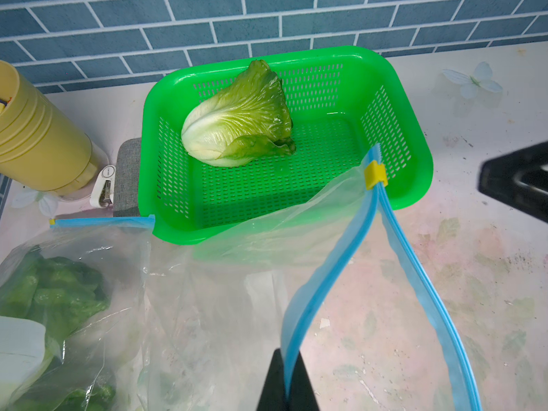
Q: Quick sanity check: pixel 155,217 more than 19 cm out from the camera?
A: Yes.
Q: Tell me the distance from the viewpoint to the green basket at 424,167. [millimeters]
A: 279
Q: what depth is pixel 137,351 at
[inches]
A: 12.4
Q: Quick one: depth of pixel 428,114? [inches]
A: 17.4
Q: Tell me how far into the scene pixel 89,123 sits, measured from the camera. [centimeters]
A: 47.3
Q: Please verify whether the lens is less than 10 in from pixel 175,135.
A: No.
